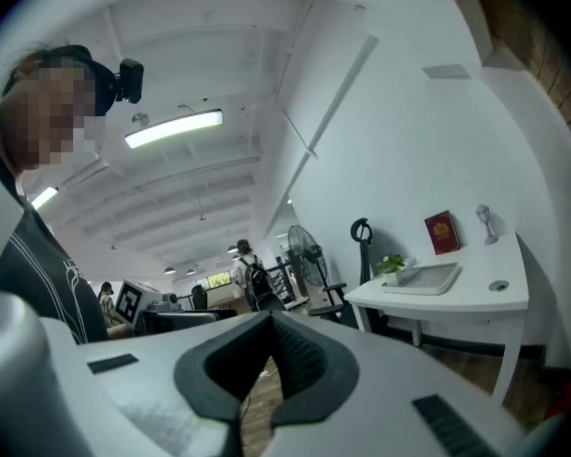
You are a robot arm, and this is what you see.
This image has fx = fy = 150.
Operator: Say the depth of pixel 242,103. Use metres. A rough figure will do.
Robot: 1.8
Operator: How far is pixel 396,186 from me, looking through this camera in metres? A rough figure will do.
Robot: 0.9
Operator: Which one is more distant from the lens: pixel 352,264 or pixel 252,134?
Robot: pixel 252,134
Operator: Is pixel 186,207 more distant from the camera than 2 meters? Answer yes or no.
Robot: yes
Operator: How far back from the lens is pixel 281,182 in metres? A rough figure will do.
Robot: 2.5
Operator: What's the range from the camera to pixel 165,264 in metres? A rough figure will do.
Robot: 4.5
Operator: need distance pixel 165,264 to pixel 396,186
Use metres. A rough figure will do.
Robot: 6.4
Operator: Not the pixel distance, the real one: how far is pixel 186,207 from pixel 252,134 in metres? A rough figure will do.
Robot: 2.7
